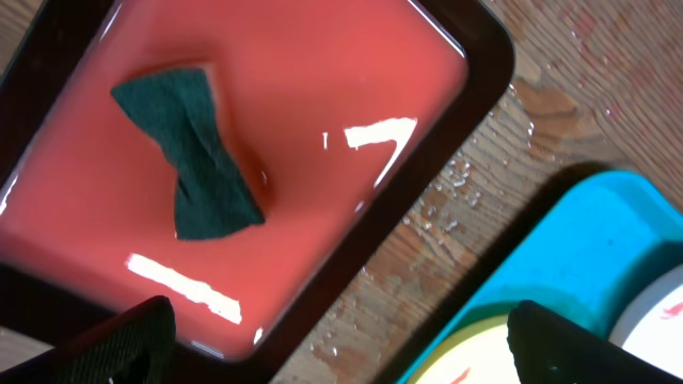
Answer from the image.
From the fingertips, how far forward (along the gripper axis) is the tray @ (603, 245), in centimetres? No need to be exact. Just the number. 15
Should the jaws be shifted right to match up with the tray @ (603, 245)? yep
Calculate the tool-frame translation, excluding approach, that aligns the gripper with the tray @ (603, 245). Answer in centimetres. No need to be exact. right 20 / down 8
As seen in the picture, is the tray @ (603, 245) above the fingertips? yep
